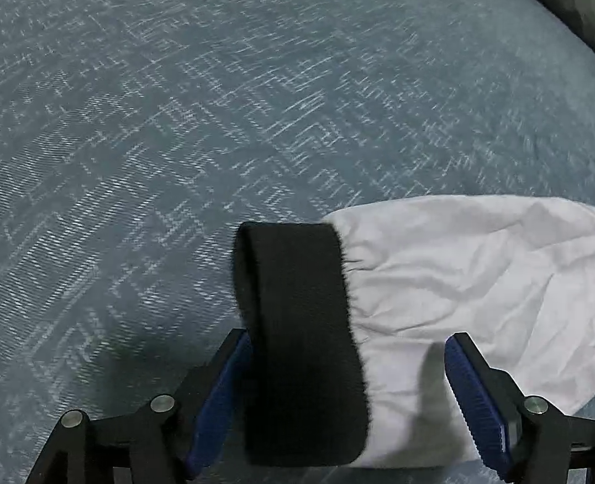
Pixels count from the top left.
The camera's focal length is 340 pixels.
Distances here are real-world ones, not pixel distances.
point-to-point distance pixel x=394, y=239–pixel x=196, y=26: 20.1 cm
closer to camera (pixel x=196, y=26 vs pixel x=303, y=471): pixel x=303, y=471
pixel x=396, y=116 distance from lens: 20.6 cm
